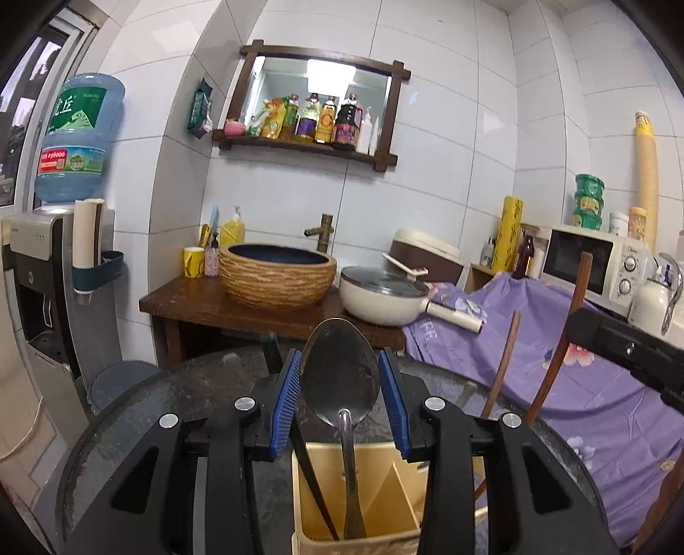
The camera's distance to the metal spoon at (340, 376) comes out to 11.2 cm.
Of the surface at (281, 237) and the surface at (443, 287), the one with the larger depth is the surface at (281, 237).
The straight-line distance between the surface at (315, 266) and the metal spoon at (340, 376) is 62.0 cm.
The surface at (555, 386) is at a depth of 49.9 cm.
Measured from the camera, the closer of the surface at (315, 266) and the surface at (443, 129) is the surface at (315, 266).
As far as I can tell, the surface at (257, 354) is 51.5 cm from the camera.
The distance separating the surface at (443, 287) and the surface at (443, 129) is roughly 77.4 cm.
